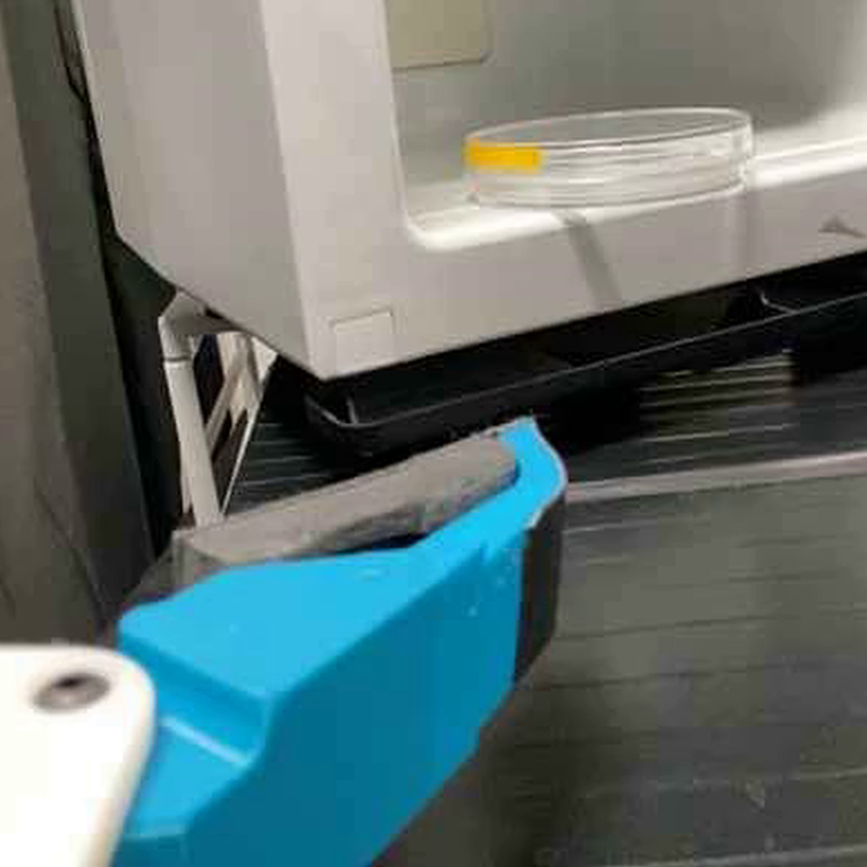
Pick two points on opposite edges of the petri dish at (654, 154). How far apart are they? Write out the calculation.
Physical size ~ 9.1 cm
Edge pixels: (467, 169), (751, 147)
Size in the image = sqrt((751 - 467)**2 + (169 - 147)**2) = 285 px
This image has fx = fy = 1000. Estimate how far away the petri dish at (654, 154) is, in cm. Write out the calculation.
Distance from the camera = focal length * physical size / size in the image = 1000 * 9.1 / 285 = 31.9 cm
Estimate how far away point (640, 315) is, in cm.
33.2
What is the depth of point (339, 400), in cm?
29.4
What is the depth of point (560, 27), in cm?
59.9
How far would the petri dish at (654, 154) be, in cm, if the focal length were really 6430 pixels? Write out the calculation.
Distance from the camera = focal length * physical size / size in the image = 6430 * 9.1 / 285 = 205.3 cm
